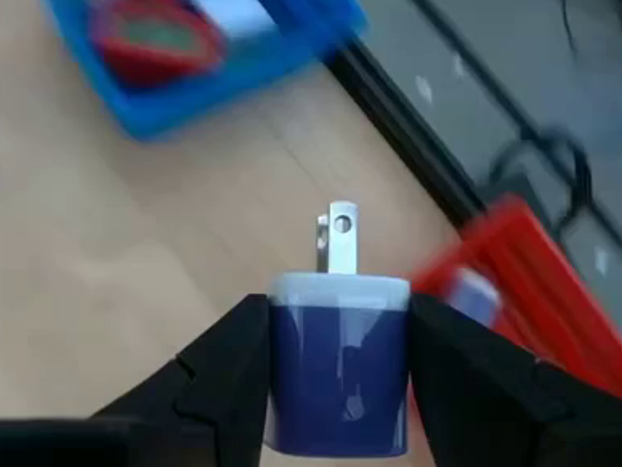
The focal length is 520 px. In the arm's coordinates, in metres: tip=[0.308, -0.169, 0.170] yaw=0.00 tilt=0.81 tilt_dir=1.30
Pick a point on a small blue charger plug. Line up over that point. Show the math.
Small blue charger plug: at (340, 355)
Going straight down, the gripper lands at: (336, 313)
Offset right in the picture ≈ -0.004 m
Offset up in the picture ≈ -0.011 m
Picture right, in the arm's axes = (cos(yaw), sin(yaw)) = (cos(0.00), sin(0.00)) = (1.000, 0.000)
Picture up, in the arm's axes = (-sin(yaw), cos(yaw)) = (0.000, 1.000)
Move = offset right × picture right + offset up × picture up = -0.004 × (1.000, 0.000) + (-0.011) × (0.000, 1.000) = (-0.004, -0.011) m
New position = tip + move = (0.308, -0.169) + (-0.004, -0.011) = (0.304, -0.180) m
Distance to move = √((-0.004)² + (-0.011)²) = 0.012 m
Lined up already (within 0.02 m)? 0.012 < 0.02, so yes
